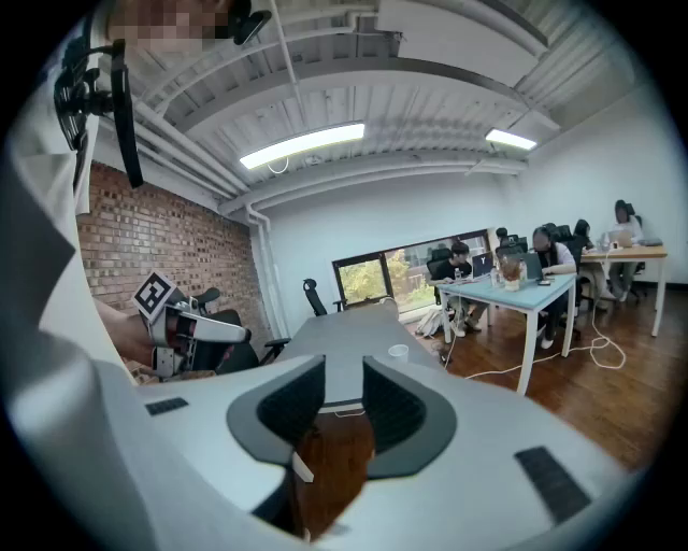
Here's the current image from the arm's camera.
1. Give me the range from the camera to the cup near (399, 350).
roughly 0.59 metres
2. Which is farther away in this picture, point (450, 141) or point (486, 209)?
point (486, 209)
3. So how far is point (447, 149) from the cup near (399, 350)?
roughly 3.79 metres
